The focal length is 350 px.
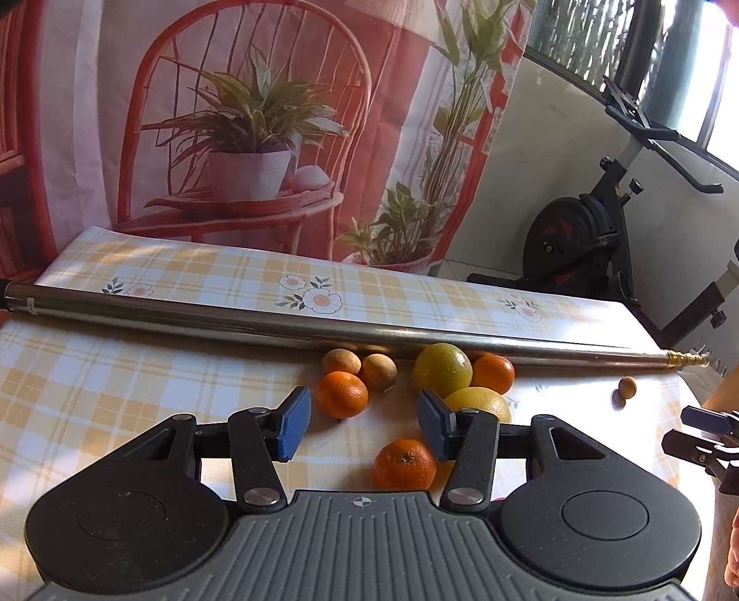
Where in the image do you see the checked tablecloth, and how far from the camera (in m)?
(116, 370), 0.210 m

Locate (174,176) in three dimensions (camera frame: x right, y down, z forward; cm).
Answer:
(-26.9, -19.5, 41.5)

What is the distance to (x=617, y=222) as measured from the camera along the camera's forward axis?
910 mm

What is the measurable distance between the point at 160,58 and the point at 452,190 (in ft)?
2.52

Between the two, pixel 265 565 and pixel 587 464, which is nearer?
pixel 265 565

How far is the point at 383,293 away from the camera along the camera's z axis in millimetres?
371

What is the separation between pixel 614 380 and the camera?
34.5cm

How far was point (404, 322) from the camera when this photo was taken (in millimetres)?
340

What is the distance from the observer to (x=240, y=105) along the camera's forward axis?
0.41 metres

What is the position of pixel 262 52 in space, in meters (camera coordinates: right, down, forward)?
(-0.140, -0.361, 0.365)

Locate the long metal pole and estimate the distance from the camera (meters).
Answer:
[277, 324], 0.258 meters

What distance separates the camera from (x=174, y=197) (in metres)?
0.44

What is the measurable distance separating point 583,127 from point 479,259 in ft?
2.63

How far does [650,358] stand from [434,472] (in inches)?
16.38

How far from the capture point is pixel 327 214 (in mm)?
665

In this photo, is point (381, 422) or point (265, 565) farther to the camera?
point (381, 422)

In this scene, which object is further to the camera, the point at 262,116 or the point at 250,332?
the point at 262,116

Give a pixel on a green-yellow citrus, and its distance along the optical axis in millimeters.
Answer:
(442,372), 245 millimeters

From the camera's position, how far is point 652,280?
0.94m

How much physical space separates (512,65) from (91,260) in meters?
1.01

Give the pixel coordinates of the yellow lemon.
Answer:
(481, 402)
